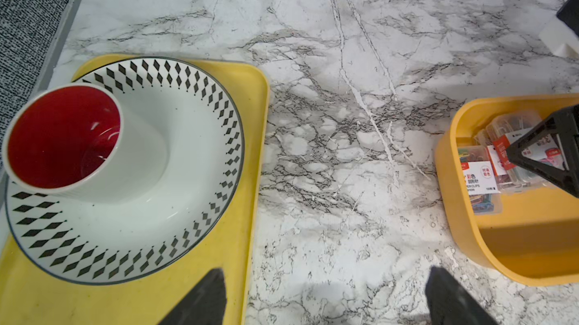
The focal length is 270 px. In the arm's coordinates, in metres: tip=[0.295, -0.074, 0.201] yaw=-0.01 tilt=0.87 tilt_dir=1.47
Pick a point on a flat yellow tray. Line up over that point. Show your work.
Flat yellow tray: pixel (91, 313)
Where the gripper would land: (303, 260)
Error right in the picture ≈ -0.185 m
Error up in the picture ≈ -0.039 m
Picture right, in the arm's axes = (cos(yaw), sin(yaw)) = (cos(-0.01), sin(-0.01)) = (1.000, -0.010)
Picture up, in the arm's axes = (-sin(yaw), cos(yaw)) = (0.010, 1.000)
Move = error right × picture right + error up × picture up = -0.185 × (1.000, -0.010) + (-0.039) × (0.010, 1.000) = (-0.185, -0.037) m
Goal = tip + move = (0.295, -0.074) + (-0.185, -0.037) = (0.110, -0.111) m
Distance to move = √((-0.185)² + (-0.037)²) = 0.189 m
Lined up to begin with (within 0.02 m)? 0.189 ≥ 0.02, so no
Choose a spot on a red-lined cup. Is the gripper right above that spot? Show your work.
Red-lined cup: pixel (63, 139)
Where the gripper would land: (303, 260)
Error right in the picture ≈ -0.209 m
Error up in the picture ≈ 0.090 m
Picture right, in the arm's axes = (cos(yaw), sin(yaw)) = (cos(-0.01), sin(-0.01)) = (1.000, -0.010)
Picture up, in the arm's axes = (-sin(yaw), cos(yaw)) = (0.010, 1.000)
Move = error right × picture right + error up × picture up = -0.209 × (1.000, -0.010) + 0.090 × (0.010, 1.000) = (-0.208, 0.092) m
Goal = tip + move = (0.295, -0.074) + (-0.208, 0.092) = (0.087, 0.018) m
Distance to move = √((-0.208)² + 0.092²) = 0.227 m
Lined up (within 0.02 m)? 0.227 ≥ 0.02, so no
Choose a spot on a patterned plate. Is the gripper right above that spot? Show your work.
Patterned plate: pixel (177, 216)
Where the gripper would land: (303, 260)
Error right in the picture ≈ -0.123 m
Error up in the picture ≈ 0.038 m
Picture right, in the arm's axes = (cos(yaw), sin(yaw)) = (cos(-0.01), sin(-0.01)) = (1.000, -0.010)
Picture up, in the arm's axes = (-sin(yaw), cos(yaw)) = (0.010, 1.000)
Move = error right × picture right + error up × picture up = -0.123 × (1.000, -0.010) + 0.038 × (0.010, 1.000) = (-0.123, 0.039) m
Goal = tip + move = (0.295, -0.074) + (-0.123, 0.039) = (0.172, -0.035) m
Distance to move = √((-0.123)² + 0.039²) = 0.129 m
Lined up (within 0.02 m)? 0.129 ≥ 0.02, so no
